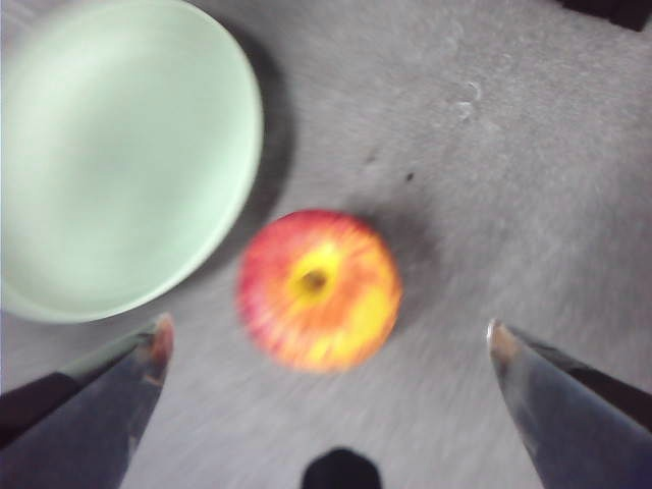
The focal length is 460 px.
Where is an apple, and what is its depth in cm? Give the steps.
Pixel: (320, 289)
Edge pixels: (239, 273), (397, 307)
Size in pixels = √((397 − 239)² + (307 − 273)²) = 162 px
Actual size ≈ 6.7 cm
Depth = focal length × actual size ÷ size in pixels = 460 × 6.7 ÷ 162 = 19.0 cm
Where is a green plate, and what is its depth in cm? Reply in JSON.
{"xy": [132, 112], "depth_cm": 29.4}
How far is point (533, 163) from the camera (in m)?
0.236
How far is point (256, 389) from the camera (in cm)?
24.3
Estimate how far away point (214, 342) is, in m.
0.253
